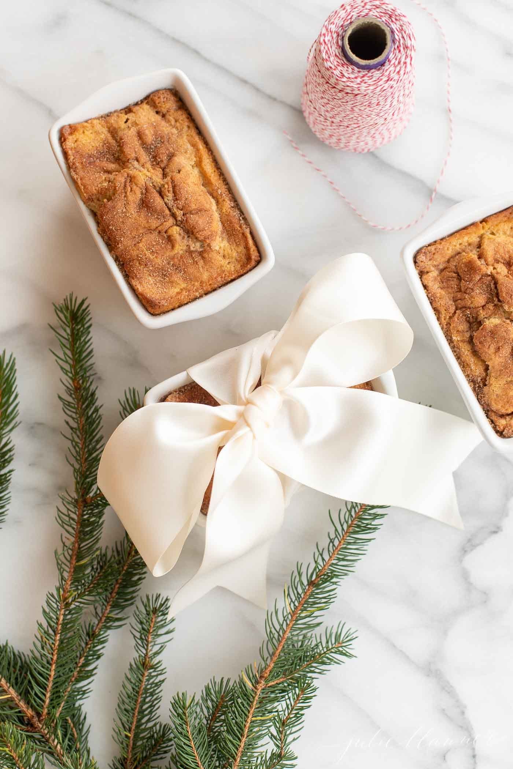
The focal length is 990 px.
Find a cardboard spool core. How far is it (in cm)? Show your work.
Location: (367, 42)
Edges: (359, 67), (374, 17)
Span in pixels = √((374 - 359)² + (67 - 17)²) = 52 px
Physical span ≈ 3.1 cm
Depth = focal length · physical span / span in pixels = 990 · 3.1 / 52 = 59.0 cm
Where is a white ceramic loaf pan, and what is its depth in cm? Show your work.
Location: (197, 111)
Edges: (118, 81), (215, 311)
Span in pixels = √((215 - 118)² + (311 - 81)²) = 250 px
Physical span ≈ 14.7 cm
Depth = focal length · physical span / span in pixels = 990 · 14.7 / 250 = 58.2 cm
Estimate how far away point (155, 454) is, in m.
0.552
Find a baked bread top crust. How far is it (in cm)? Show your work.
Location: (159, 200)
Edges: (110, 114), (211, 289)
Span in pixels = √((211 - 110)² + (289 - 114)²) = 202 px
Physical span ≈ 11.8 cm
Depth = focal length · physical span / span in pixels = 990 · 11.8 / 202 = 57.8 cm
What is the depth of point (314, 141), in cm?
64.9
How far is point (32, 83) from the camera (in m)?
0.644
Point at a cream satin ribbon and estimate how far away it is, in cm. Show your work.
Location: (285, 435)
Edges: (125, 527), (411, 340)
Span in pixels = √((411 - 125)² + (527 - 340)²) = 342 px
Physical span ≈ 19.4 cm
Depth = focal length · physical span / span in pixels = 990 · 19.4 / 342 = 56.2 cm
